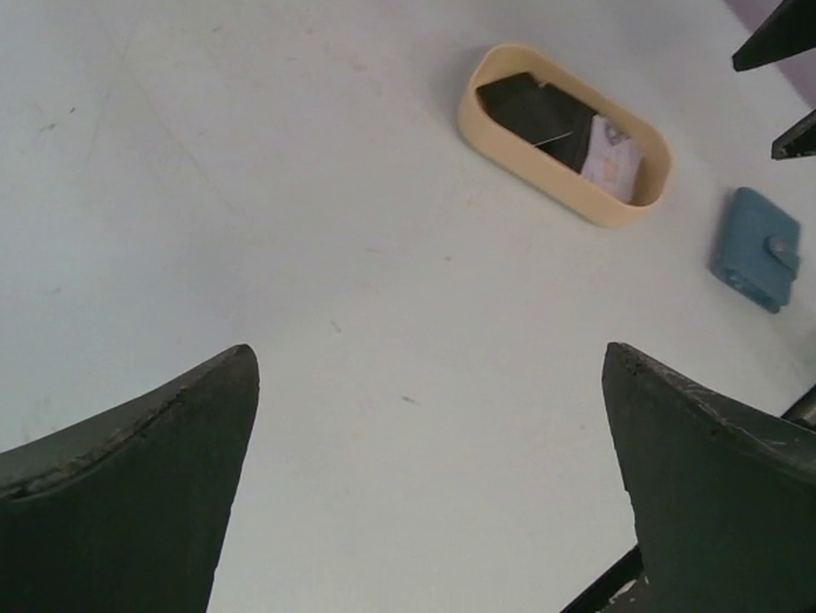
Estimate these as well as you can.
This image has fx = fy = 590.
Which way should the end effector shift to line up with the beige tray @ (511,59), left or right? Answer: right
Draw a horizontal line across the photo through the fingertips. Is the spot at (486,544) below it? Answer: Yes.
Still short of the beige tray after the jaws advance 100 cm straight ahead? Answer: No.
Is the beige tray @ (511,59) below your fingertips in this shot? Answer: No.
